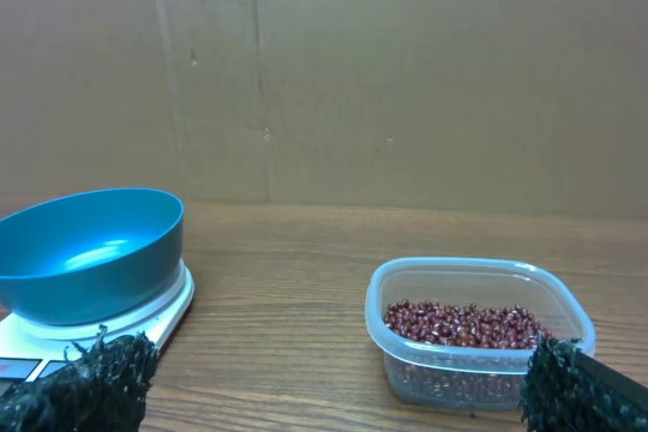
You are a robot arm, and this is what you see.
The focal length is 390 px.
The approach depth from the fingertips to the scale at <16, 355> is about 16 cm.
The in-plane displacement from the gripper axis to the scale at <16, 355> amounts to 27 cm left and 16 cm down.
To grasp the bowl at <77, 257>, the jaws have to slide left.
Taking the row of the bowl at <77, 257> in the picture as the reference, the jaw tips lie below it.
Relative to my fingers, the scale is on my left.
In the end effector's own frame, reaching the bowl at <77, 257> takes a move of 28 cm left, 14 cm down and 27 cm forward.
